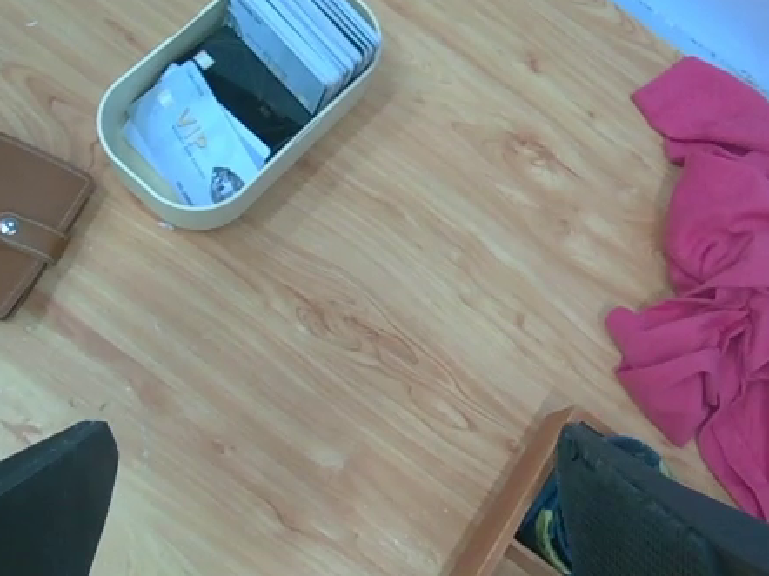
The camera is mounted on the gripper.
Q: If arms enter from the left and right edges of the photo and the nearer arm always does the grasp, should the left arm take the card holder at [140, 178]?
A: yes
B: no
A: A
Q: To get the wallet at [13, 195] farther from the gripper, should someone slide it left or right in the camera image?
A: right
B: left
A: B
